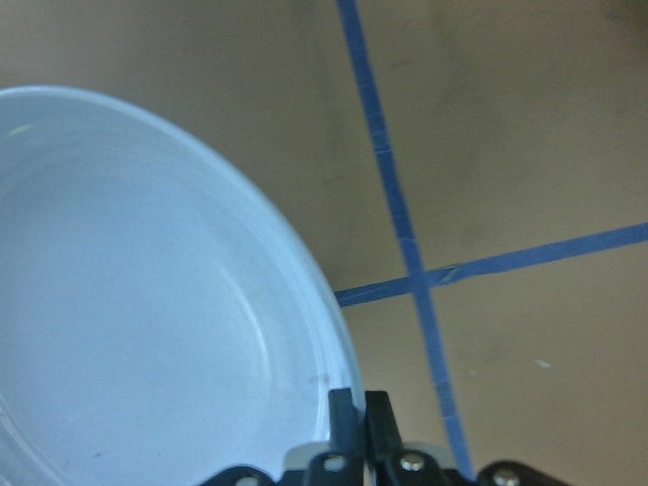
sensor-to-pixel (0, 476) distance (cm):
19.4
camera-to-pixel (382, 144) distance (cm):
27.7
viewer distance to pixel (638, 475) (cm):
28.8
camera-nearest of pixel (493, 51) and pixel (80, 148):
pixel (80, 148)
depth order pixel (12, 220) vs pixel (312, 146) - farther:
pixel (312, 146)
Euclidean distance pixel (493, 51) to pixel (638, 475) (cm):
25.4
